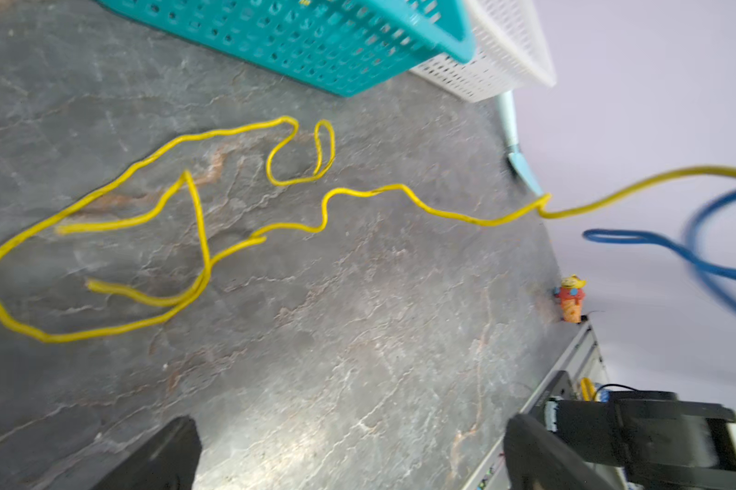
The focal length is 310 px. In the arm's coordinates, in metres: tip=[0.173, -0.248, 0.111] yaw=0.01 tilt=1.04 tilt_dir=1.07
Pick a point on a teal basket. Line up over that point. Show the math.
Teal basket: at (341, 38)
Going straight down, the gripper lands at: (222, 420)
Error right in the image ≈ 0.020 m
Error up in the image ≈ 0.211 m
Image right, in the arm's axes = (cos(yaw), sin(yaw)) = (cos(0.01), sin(0.01)) = (1.000, 0.010)
Image up, in the arm's axes = (-sin(yaw), cos(yaw)) = (-0.010, 1.000)
Move = error right · image right + error up · image up = 0.020 · (1.000, 0.010) + 0.211 · (-0.010, 1.000) = (0.018, 0.211) m
Target = tip + move = (0.173, -0.248) + (0.018, 0.211) = (0.191, -0.037) m
Length of the move = √(0.018² + 0.211²) = 0.212 m
Already lined up (within 0.02 m)? 0.212 ≥ 0.02, so no
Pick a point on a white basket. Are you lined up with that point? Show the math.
White basket: at (510, 63)
Going straight down, the gripper lands at: (222, 420)
Error right in the image ≈ 0.234 m
Error up in the image ≈ 0.330 m
Image right, in the arm's axes = (cos(yaw), sin(yaw)) = (cos(0.01), sin(0.01)) = (1.000, 0.010)
Image up, in the arm's axes = (-sin(yaw), cos(yaw)) = (-0.010, 1.000)
Move = error right · image right + error up · image up = 0.234 · (1.000, 0.010) + 0.330 · (-0.010, 1.000) = (0.231, 0.332) m
Target = tip + move = (0.173, -0.248) + (0.231, 0.332) = (0.404, 0.084) m
Length of the move = √(0.231² + 0.332²) = 0.404 m
Lined up (within 0.02 m)? 0.404 ≥ 0.02, so no
